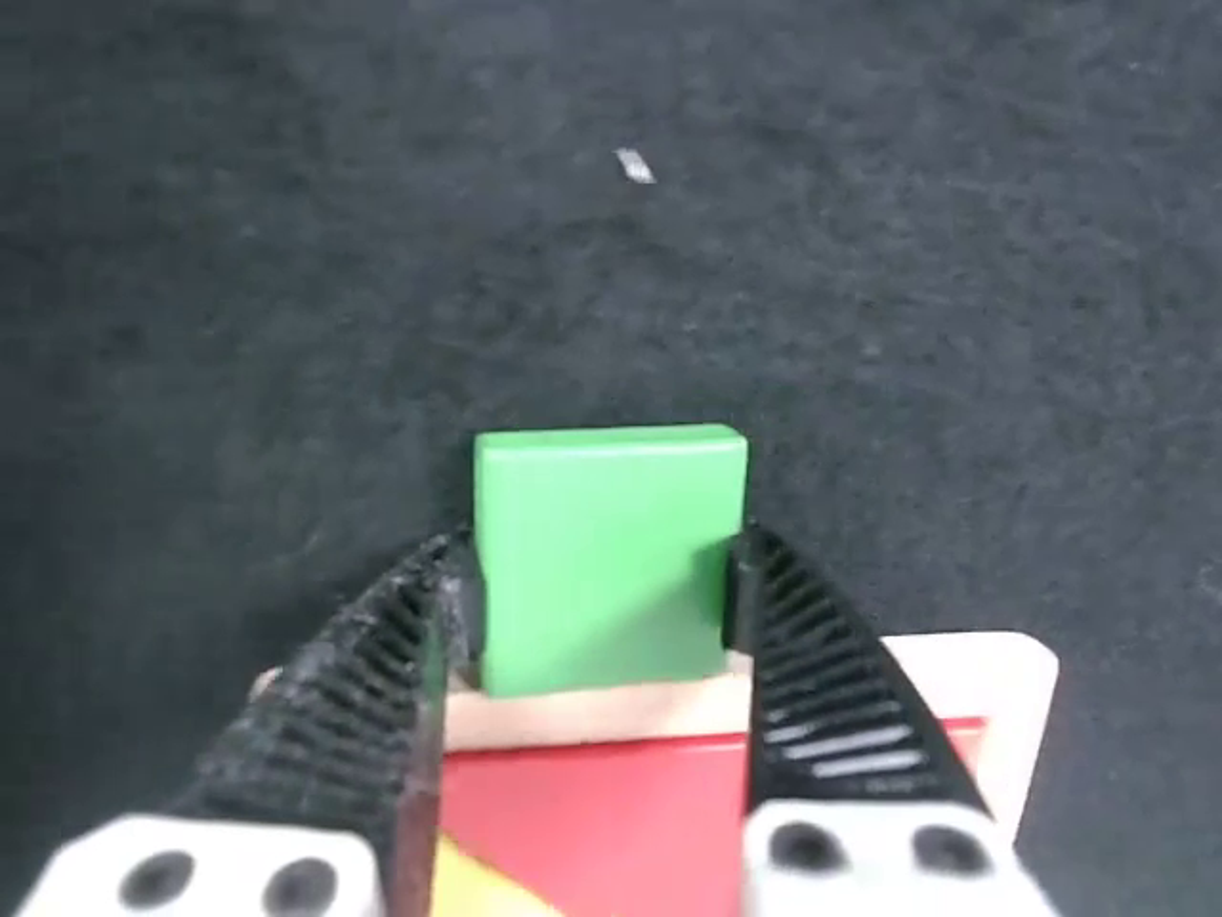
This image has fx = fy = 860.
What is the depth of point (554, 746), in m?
0.13
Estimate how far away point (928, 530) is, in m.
0.14
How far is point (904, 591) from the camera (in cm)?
14.3
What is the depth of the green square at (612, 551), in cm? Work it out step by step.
Physical size ≈ 3.7 cm
Opposite edges: (608, 429), (618, 685)
Size in the image = sqrt((618 - 608)^2 + (685 - 429)^2) = 256 px
Distance from the camera = focal length * physical size / size in the image = 860 * 3.7 / 256 = 12.4 cm
